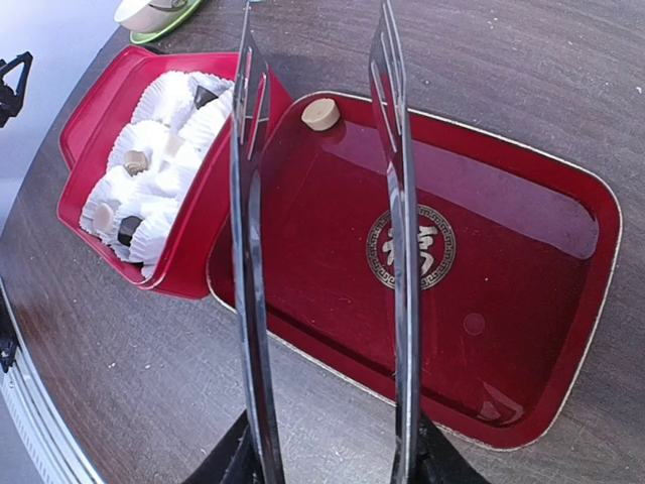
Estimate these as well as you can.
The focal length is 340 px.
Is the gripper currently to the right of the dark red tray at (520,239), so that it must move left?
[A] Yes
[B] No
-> [B]
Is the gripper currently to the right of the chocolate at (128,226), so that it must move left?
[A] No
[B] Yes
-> [B]
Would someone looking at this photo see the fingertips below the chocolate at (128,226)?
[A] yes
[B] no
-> [A]
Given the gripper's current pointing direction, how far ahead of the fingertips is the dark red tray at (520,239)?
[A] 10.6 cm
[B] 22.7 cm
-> [A]
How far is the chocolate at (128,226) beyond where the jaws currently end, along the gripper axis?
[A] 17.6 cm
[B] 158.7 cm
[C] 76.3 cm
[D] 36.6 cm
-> [A]
